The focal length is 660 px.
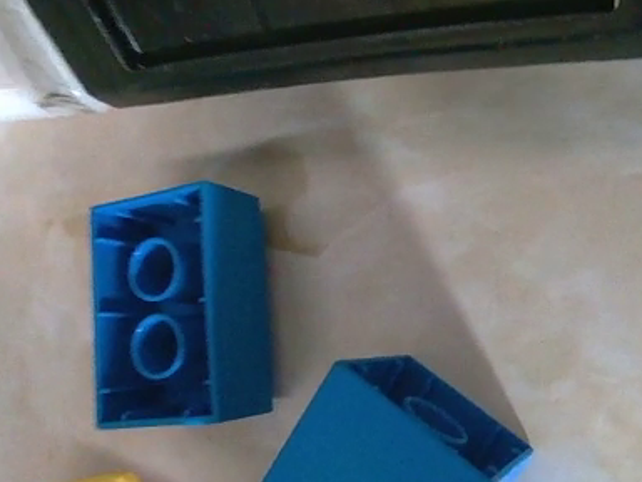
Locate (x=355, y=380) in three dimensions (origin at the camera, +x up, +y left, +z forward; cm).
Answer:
(-2.2, -0.6, 10.5)

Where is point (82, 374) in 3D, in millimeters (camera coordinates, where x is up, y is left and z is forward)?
(-35, 61, 177)

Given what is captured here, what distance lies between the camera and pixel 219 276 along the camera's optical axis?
0.439 feet

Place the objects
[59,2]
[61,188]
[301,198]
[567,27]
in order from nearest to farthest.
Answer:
1. [567,27]
2. [59,2]
3. [301,198]
4. [61,188]

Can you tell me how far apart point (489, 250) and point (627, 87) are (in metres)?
0.040

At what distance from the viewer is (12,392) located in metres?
0.189

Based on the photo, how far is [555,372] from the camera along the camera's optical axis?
0.119m

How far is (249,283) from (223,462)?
43 millimetres

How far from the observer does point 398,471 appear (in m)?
0.099

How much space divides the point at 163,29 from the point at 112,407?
7.6cm

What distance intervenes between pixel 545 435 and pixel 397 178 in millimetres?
60

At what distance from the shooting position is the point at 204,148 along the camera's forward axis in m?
0.167

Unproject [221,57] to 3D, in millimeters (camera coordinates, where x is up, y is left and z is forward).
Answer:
(33, 18, 123)

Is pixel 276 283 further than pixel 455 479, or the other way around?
pixel 276 283

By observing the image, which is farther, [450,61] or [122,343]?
[122,343]

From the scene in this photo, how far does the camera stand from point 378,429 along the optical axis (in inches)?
4.00

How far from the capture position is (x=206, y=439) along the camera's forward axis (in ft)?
0.512

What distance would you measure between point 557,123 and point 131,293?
0.096 meters

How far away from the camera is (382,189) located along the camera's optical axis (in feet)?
0.465

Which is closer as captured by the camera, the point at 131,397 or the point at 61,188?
the point at 131,397

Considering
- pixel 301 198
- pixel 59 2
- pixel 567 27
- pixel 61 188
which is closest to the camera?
pixel 567 27

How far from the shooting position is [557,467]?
0.117 meters

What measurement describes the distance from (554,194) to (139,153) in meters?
0.107
